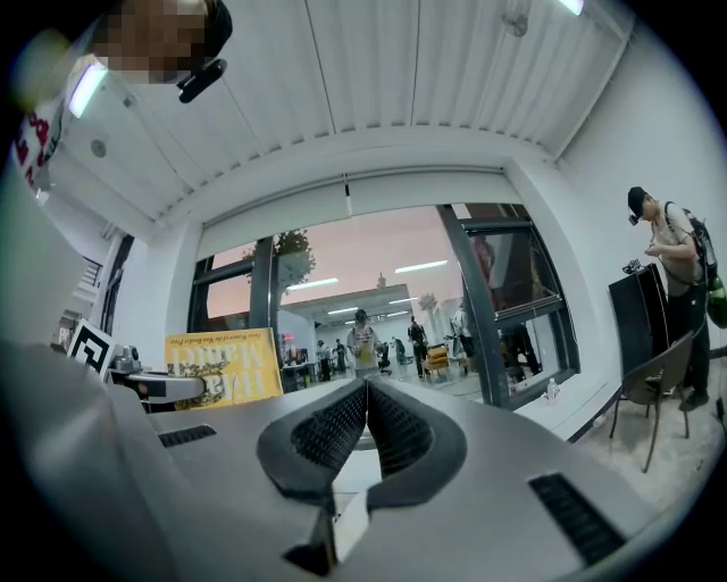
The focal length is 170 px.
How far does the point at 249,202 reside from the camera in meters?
1.496

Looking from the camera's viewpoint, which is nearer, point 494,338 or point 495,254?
point 494,338

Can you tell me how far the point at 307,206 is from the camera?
142.9 cm

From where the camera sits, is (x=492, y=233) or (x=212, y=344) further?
(x=492, y=233)

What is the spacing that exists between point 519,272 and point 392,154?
63.25 inches

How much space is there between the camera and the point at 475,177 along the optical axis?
1.443 m

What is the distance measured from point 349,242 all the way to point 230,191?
4.618 feet

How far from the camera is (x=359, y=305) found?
4.322ft

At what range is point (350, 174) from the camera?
1.468 m

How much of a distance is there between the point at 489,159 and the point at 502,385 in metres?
2.183

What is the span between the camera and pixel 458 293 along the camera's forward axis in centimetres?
129.2

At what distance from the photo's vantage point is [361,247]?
145.7 cm

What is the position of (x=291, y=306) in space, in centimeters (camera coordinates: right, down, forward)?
(-64.4, 13.0, 134.7)

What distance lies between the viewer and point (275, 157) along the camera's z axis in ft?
4.241

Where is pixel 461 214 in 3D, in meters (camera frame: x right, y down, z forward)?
(0.839, -0.692, 1.367)

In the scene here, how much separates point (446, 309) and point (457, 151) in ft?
5.133

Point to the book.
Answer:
(222, 371)

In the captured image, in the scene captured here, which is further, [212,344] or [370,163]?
[370,163]
